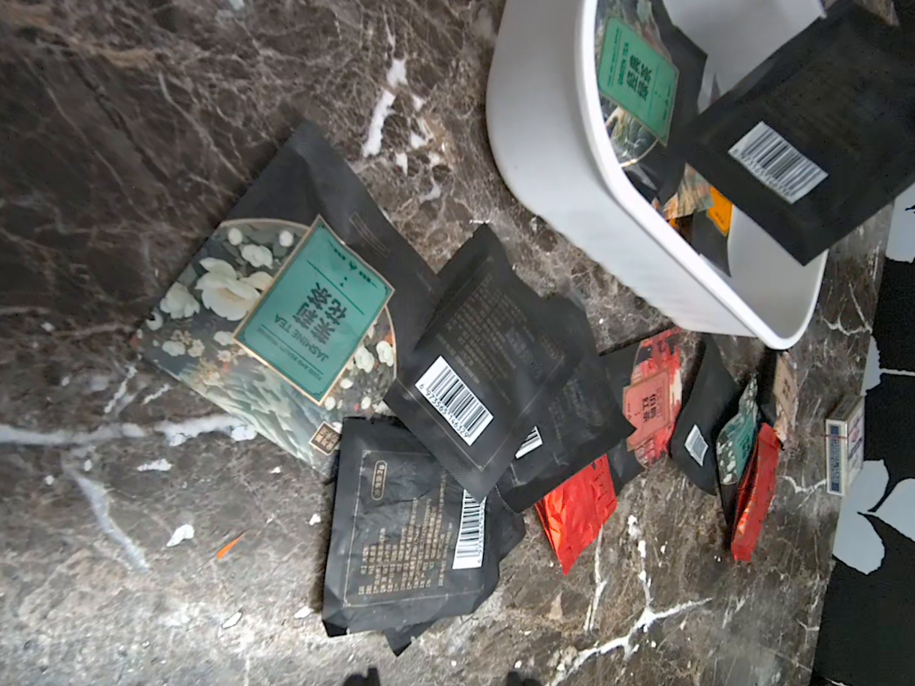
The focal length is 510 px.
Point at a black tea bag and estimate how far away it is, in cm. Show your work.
Position in the image: (803, 132)
Edges: (764, 61), (883, 207)
Size in pixels = sqrt((883 - 764)^2 + (207 - 61)^2) = 188 px
True size ≈ 7.1 cm
Distance from the camera = focal length * true size / size in pixels = 510 * 7.1 / 188 = 19.3 cm
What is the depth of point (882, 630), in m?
0.64
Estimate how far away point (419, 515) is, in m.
0.21
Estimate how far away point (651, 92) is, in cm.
23.4
